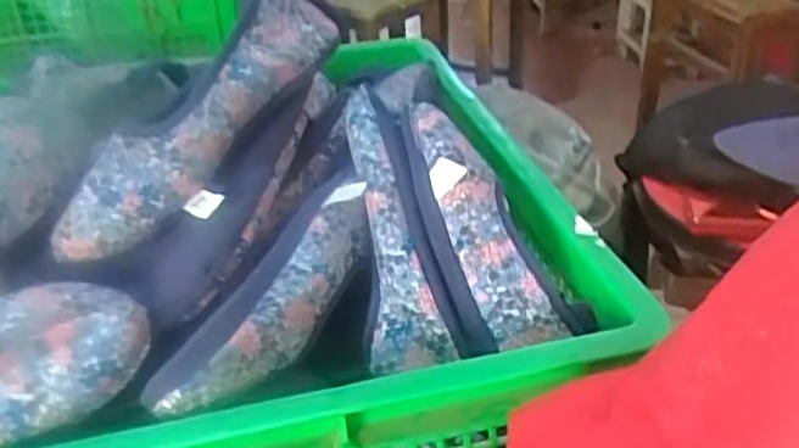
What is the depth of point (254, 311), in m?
0.52
